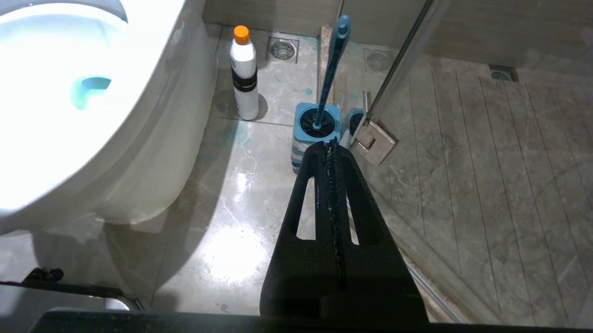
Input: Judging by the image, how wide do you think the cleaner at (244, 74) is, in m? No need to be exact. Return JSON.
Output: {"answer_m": 0.06}
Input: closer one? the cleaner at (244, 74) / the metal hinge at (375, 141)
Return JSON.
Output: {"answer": "metal hinge"}
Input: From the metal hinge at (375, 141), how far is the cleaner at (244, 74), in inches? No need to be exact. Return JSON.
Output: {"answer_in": 14}
